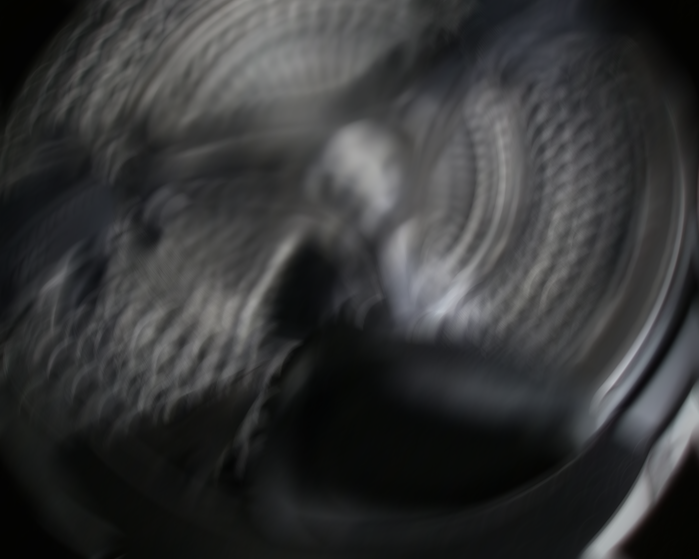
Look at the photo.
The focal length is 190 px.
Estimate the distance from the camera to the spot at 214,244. 16.9 cm
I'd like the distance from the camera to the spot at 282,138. 12.4 cm
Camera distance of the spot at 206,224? 15.8 cm
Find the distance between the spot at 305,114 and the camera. 11.6 cm
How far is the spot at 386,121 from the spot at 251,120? 10.8 cm
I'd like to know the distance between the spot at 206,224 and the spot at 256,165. 8.1 cm
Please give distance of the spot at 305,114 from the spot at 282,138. 2.6 cm
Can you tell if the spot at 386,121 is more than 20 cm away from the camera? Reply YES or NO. NO
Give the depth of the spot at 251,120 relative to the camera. 11.2 cm
